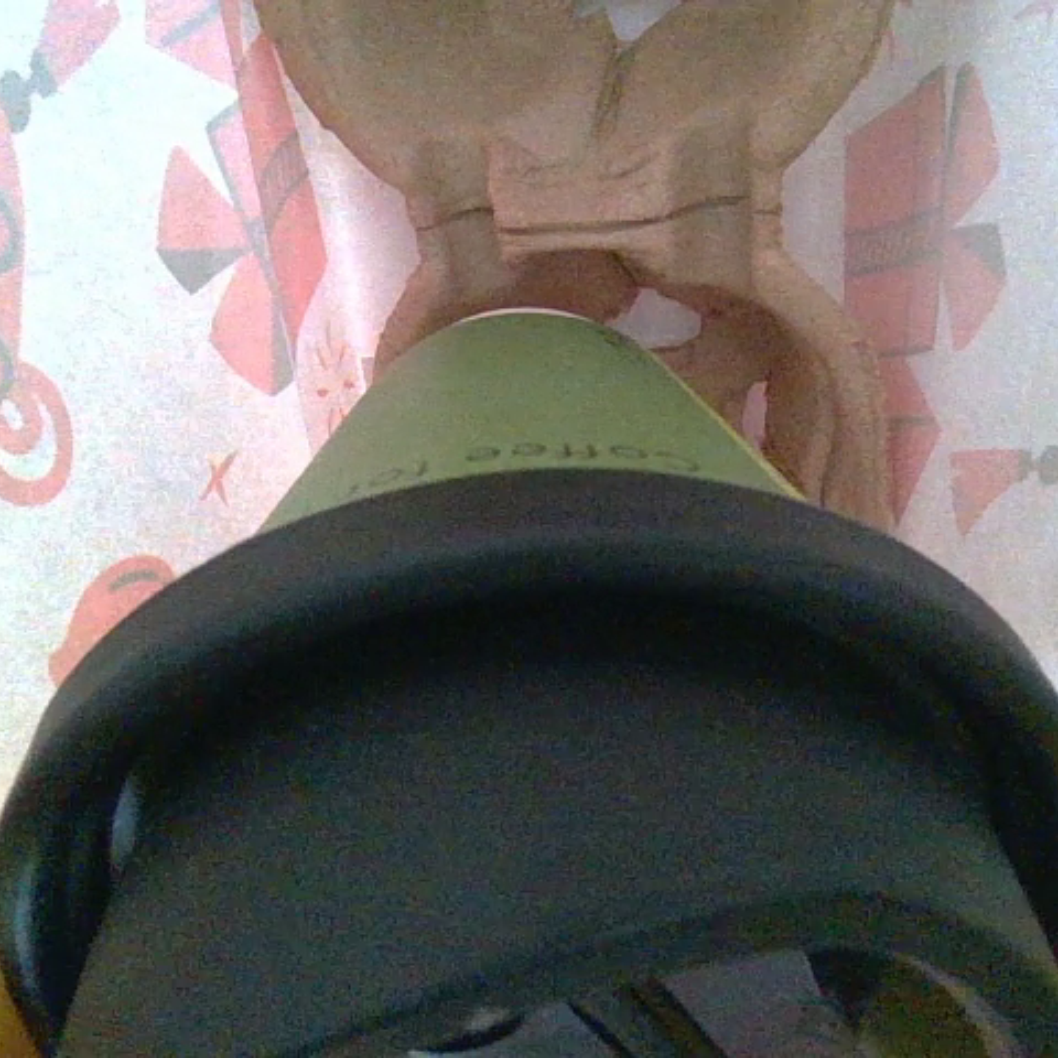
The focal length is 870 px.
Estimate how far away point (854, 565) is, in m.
0.06
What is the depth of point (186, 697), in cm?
6.1
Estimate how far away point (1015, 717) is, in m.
0.06
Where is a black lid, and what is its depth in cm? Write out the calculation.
Pixel: (695, 721)
Endpoints: (548, 472), (548, 995)
Size in pixels = 995 − 472 = 523 px
Actual size ≈ 3.4 cm
Depth = focal length × actual size / size in pixels = 870 × 3.4 / 523 = 5.7 cm
